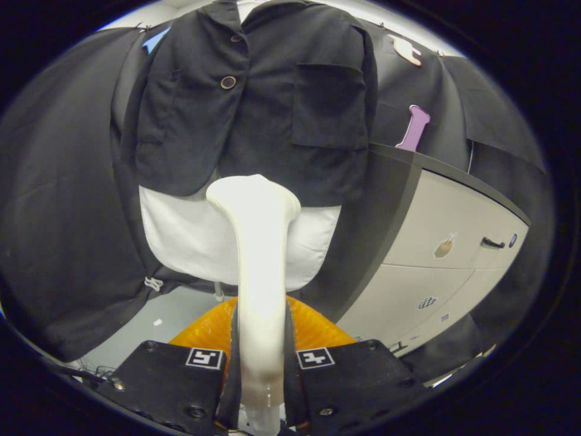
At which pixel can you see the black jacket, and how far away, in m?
(259, 109), 0.221 m

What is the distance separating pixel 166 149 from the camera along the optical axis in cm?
22.6

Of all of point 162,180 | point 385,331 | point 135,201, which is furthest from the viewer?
point 135,201

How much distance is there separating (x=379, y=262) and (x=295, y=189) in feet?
0.566

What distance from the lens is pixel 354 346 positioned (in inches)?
2.57

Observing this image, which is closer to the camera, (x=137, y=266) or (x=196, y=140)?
(x=196, y=140)

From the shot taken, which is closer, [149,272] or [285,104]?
[285,104]

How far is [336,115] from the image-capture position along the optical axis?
0.229 m

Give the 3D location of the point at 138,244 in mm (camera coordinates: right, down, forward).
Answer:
(-945, 191, 943)

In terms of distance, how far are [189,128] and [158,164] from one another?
81mm

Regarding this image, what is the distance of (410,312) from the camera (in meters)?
0.330

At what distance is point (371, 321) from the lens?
1.120ft

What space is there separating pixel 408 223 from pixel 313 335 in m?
0.206

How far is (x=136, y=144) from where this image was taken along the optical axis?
9.39 inches

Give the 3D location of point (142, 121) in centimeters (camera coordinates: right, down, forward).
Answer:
(-23.6, -18.9, 21.1)

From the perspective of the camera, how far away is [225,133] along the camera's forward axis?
222 millimetres

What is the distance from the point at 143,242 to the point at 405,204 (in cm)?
132.2

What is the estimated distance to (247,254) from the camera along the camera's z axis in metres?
0.129
